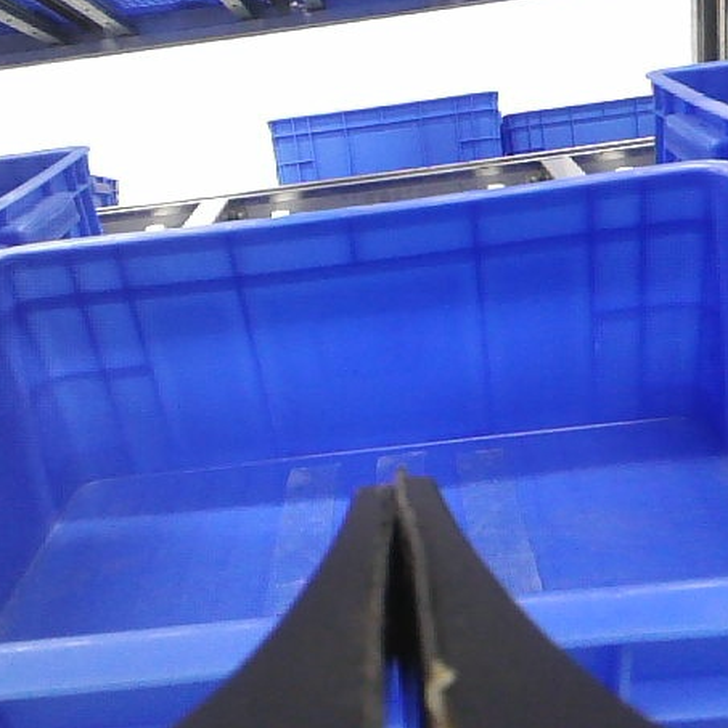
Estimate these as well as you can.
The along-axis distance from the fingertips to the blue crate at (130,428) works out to 34.5 cm.
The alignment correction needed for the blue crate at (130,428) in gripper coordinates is 16.2 cm left and 16.4 cm down.
